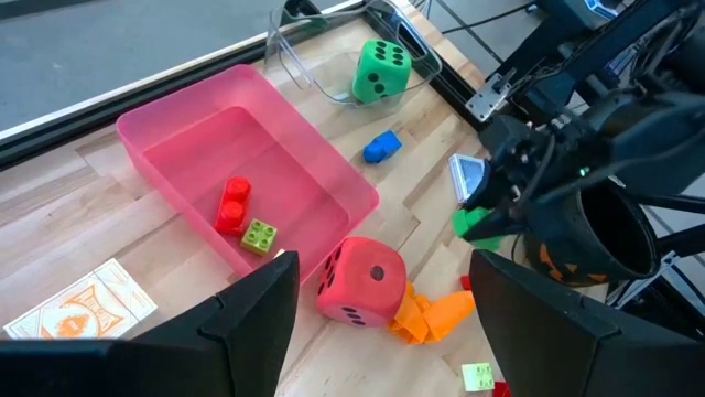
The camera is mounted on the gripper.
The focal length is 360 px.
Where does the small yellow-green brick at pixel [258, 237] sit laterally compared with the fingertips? Left 12.3 cm.
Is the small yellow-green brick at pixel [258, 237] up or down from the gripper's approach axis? Down.
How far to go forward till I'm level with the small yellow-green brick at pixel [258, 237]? 27.7 cm.
